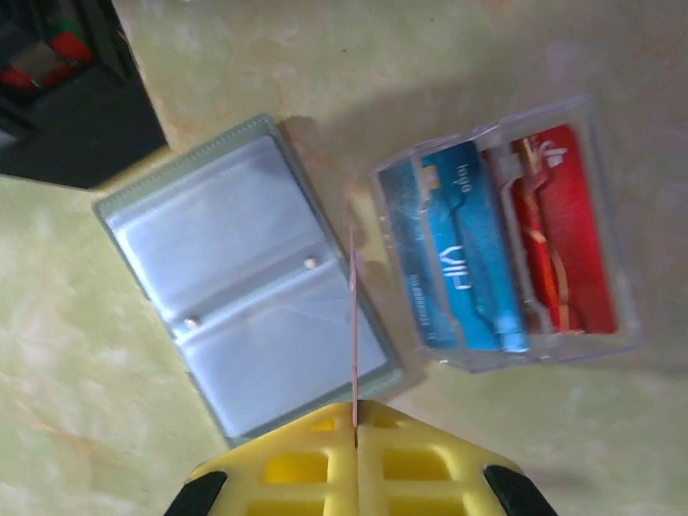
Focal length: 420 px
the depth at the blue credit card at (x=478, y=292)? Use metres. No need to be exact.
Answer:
0.19
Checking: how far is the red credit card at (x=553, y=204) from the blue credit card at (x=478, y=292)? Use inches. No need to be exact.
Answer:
2
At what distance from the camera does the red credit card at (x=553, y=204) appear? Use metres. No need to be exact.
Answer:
0.17
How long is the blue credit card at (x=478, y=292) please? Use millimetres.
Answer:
94
